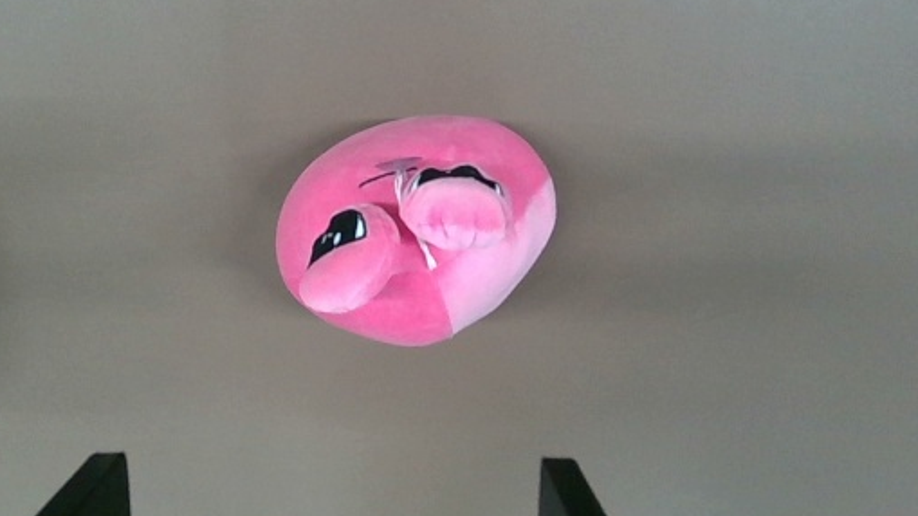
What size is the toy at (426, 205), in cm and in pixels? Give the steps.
Actual span ≈ 15.9 cm
Opposite edges: (337, 325), (490, 122)
Apparent span = √((490 − 337)² + (325 − 122)²) = 254 px
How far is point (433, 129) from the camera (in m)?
0.426
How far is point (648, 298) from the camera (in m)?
0.552
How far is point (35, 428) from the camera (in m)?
0.601
